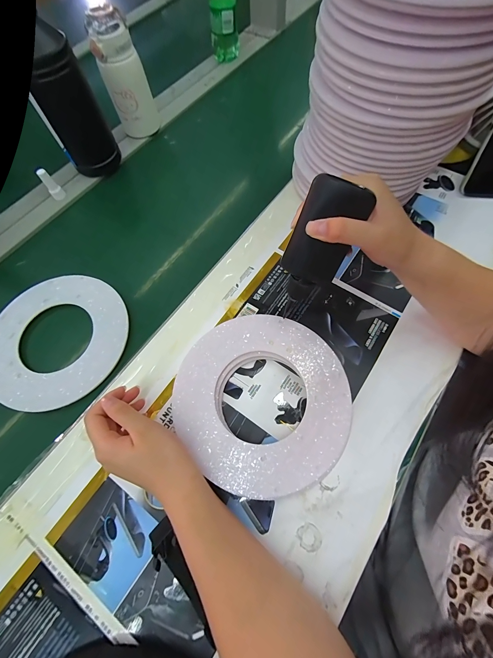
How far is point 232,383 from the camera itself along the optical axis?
346 millimetres

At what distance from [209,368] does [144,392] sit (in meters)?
0.09

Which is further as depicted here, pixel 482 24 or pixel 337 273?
pixel 337 273

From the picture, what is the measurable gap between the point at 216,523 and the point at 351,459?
0.526ft

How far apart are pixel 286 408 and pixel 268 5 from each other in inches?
38.41

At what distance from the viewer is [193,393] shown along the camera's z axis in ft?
1.02

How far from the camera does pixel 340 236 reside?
0.23m

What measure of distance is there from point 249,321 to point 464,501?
0.27 meters

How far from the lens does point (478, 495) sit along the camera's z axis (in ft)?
0.76

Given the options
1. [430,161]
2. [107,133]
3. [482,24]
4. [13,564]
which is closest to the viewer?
[482,24]

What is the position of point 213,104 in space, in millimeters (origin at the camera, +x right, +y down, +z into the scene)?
(-69, -466, 576)

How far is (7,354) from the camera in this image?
0.37m

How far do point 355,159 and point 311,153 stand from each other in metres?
0.06

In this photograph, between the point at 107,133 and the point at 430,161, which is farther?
the point at 107,133

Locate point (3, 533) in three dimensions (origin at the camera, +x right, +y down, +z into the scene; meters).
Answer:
(-0.251, 0.211, 0.286)

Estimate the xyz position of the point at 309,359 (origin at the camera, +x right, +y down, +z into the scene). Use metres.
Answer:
(0.073, 0.035, 0.324)

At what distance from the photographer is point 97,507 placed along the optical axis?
0.975 feet

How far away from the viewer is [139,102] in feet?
1.65

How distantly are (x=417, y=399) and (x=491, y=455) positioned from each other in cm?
9.2

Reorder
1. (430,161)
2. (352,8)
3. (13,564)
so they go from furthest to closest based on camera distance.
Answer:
(430,161), (13,564), (352,8)

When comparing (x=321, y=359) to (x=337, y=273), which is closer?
(x=321, y=359)

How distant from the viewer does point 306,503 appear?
0.29 metres

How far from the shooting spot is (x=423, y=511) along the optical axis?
1.009 feet
